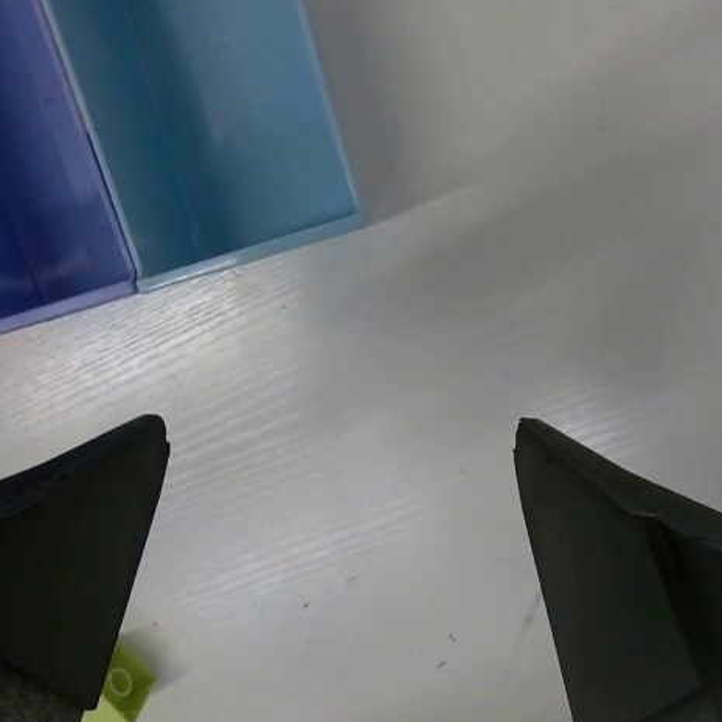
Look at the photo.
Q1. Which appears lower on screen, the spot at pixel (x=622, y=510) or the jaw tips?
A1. the spot at pixel (x=622, y=510)

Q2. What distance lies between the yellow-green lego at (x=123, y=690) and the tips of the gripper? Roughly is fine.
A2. 219 millimetres

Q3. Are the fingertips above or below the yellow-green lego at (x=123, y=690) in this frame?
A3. above

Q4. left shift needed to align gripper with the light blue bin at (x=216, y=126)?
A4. yes

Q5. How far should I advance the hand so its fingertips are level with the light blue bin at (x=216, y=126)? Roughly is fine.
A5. 149 millimetres

